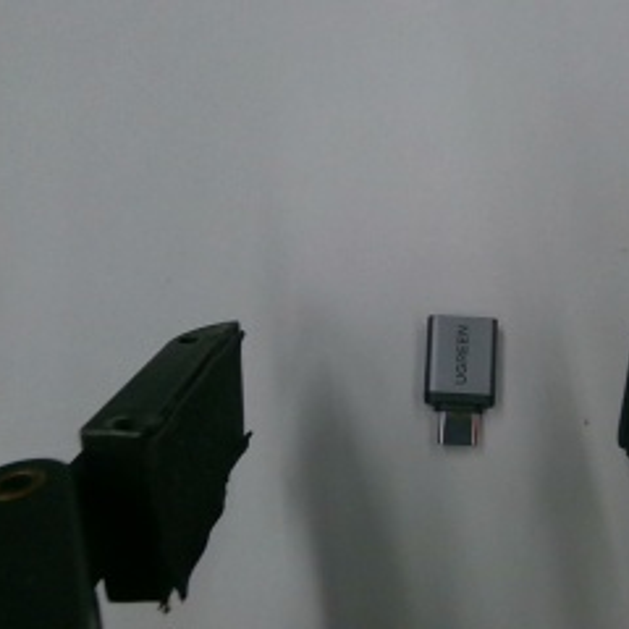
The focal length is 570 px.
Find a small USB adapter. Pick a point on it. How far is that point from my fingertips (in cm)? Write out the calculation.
Where the fingertips would meet: at (421, 347), depth ≈ 11.2 cm
Small USB adapter: at (459, 381), depth ≈ 11.7 cm
Forward = object depth − fingertip depth = 11.7 − 11.2 = 0.5 cm
Right of the fingertips ≈ 0.8 cm
Down from the fingertips ≈ 0.7 cm
Total distance = √(forward² + right² + down²) = √(0.5² + 0.8² + 0.7²) = 1.2 cm
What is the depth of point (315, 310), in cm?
12.9
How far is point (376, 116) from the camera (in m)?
0.138
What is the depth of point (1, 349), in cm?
13.2
